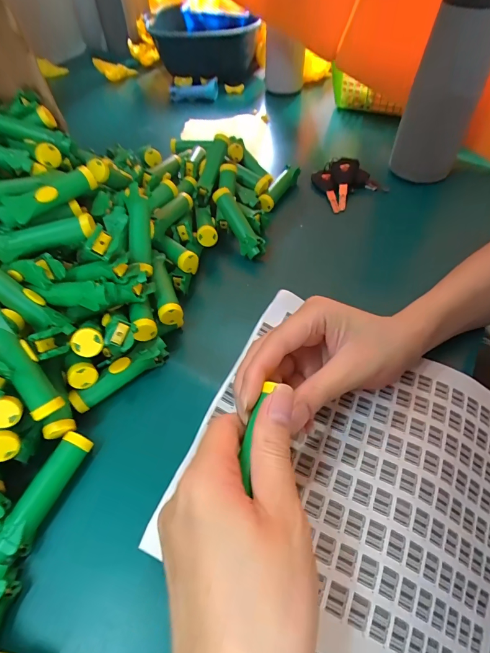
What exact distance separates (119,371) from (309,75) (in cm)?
67.5

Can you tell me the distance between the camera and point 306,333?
0.221 meters

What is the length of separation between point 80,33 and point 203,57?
375 millimetres

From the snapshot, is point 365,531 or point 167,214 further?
point 167,214

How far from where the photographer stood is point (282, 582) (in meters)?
0.128

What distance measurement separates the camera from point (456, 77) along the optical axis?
1.203ft

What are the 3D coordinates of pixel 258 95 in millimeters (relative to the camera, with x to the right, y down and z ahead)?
(25, -438, 682)

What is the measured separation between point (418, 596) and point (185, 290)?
0.924 feet

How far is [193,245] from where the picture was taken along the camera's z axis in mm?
373

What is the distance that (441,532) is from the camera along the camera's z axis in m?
0.228

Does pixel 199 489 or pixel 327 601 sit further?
pixel 327 601

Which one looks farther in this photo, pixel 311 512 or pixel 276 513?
pixel 311 512

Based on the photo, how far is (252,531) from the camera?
0.453ft

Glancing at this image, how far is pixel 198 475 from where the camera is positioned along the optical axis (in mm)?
153

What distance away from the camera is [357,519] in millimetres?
221

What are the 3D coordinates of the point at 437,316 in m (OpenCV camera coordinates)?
(0.138, -0.007, 0.259)

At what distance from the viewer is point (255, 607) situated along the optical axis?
124 mm

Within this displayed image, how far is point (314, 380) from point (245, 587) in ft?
0.373

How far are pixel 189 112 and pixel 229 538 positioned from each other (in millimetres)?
768

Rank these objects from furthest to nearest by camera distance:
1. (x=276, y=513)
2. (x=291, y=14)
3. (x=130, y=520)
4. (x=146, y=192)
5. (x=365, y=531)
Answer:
(x=291, y=14)
(x=146, y=192)
(x=130, y=520)
(x=365, y=531)
(x=276, y=513)

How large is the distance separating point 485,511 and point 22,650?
0.979 feet

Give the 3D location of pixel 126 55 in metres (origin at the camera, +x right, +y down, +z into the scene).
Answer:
(-0.270, -0.617, 0.821)

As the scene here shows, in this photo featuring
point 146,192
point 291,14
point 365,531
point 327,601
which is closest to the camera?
point 327,601
